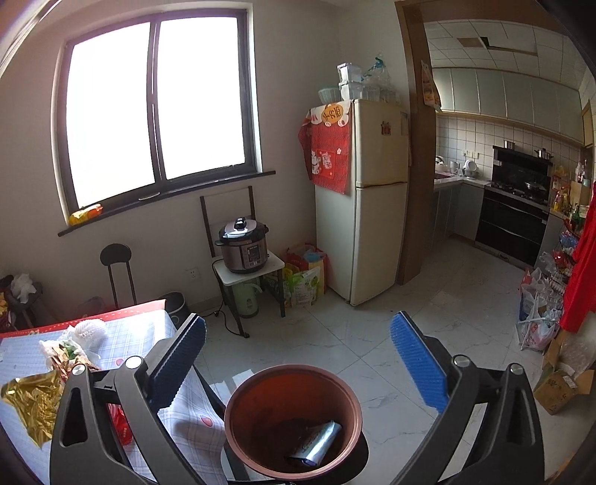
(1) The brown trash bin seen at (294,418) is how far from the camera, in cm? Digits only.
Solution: 48.8
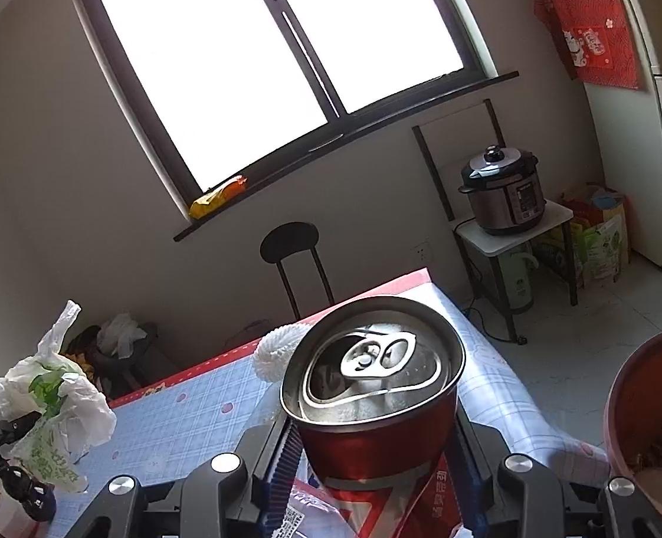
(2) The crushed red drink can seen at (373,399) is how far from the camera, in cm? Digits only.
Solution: 8.8
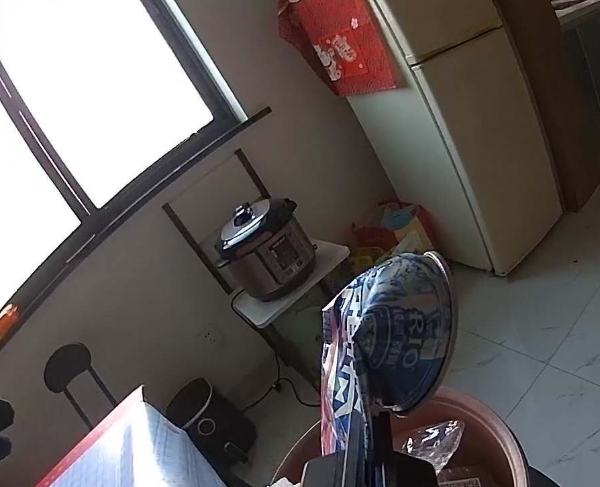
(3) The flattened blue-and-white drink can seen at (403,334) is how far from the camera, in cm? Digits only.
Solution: 11.1
